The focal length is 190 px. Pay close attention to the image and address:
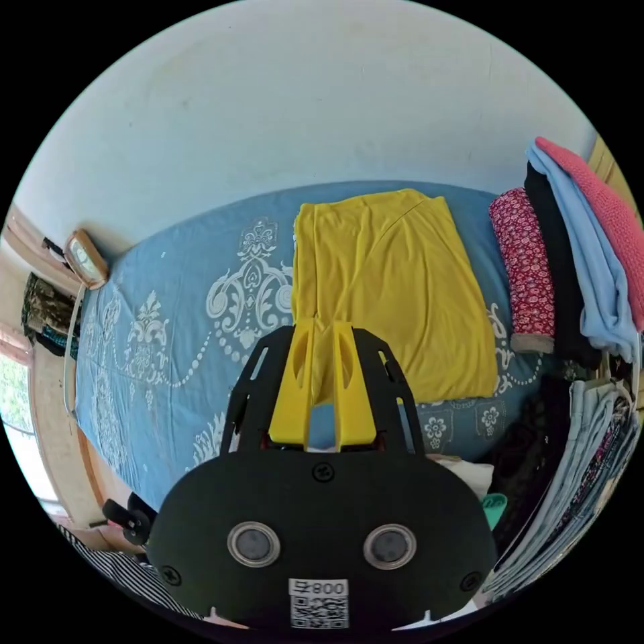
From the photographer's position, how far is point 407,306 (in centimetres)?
30.6

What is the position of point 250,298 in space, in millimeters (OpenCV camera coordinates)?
(-159, -61, 388)

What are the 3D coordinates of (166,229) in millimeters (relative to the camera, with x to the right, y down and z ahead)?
(-625, -387, 534)

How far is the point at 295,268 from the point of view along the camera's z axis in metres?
0.352

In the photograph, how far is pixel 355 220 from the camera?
36.7cm

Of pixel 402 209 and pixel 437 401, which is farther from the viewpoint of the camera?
pixel 402 209

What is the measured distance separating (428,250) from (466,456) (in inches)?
15.89

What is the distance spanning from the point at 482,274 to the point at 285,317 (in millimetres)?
437

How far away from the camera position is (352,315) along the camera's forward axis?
0.313 m

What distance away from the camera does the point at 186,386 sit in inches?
14.09

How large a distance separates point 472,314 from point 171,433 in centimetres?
71.9

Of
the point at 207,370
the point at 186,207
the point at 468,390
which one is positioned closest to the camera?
the point at 468,390

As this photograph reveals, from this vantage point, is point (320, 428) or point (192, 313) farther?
point (192, 313)

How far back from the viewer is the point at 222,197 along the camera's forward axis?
47.0 cm

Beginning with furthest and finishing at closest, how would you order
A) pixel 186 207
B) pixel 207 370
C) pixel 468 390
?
pixel 186 207 > pixel 207 370 > pixel 468 390

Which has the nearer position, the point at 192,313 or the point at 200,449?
the point at 200,449

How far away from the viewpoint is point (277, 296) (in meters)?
0.379

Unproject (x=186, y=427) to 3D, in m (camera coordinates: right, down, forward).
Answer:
(-0.317, 0.234, 0.331)

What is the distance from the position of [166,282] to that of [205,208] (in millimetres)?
284

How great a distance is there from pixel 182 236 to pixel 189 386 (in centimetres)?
50.0

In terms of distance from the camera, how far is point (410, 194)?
374mm

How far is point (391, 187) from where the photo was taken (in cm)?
41.9

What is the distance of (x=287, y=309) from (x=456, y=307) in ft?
1.059
